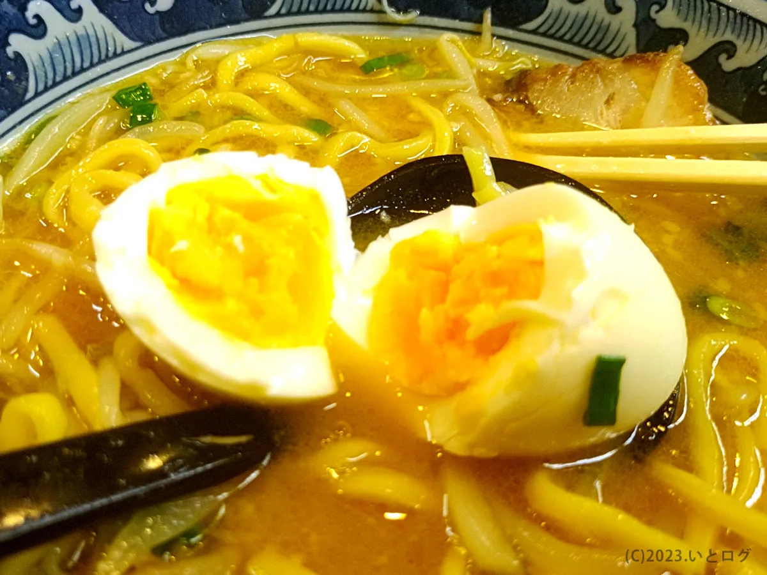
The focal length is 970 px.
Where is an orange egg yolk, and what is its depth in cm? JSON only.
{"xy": [248, 257], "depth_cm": 12.6}
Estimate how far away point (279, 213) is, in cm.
13.1
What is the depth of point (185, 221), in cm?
12.5
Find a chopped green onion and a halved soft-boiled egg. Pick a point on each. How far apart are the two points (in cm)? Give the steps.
Chopped green onion: pixel (604, 391), depth ~ 12.1 cm
Halved soft-boiled egg: pixel (520, 321), depth ~ 12.0 cm
Gap in the image plane ~ 1.4 cm
Depth gap = 12.1 - 12.0 = 0.1 cm
Distance = sqrt(gap in the image plane**2 + depth gap**2) = sqrt(1.4**2 + 0.1**2) = 1.4 cm
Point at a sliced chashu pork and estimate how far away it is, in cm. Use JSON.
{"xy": [611, 92], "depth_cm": 18.2}
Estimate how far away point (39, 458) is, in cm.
10.6
